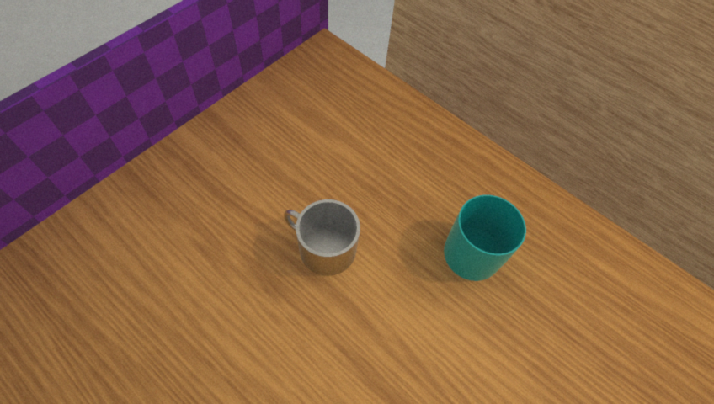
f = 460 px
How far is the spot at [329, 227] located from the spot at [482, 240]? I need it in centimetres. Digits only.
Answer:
26
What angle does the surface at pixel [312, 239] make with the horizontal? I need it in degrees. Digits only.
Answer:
0
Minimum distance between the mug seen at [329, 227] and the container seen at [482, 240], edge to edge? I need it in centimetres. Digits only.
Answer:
14
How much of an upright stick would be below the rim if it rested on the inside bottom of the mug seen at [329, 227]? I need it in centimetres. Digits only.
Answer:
7
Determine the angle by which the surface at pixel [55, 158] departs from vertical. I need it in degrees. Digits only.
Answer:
0
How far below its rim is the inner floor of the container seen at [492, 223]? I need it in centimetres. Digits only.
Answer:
10
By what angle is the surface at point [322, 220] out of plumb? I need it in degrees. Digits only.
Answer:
2
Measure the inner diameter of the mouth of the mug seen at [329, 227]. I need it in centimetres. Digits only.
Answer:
9
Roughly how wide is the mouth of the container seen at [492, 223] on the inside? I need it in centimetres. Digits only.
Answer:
9
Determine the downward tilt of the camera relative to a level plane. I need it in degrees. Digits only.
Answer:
60
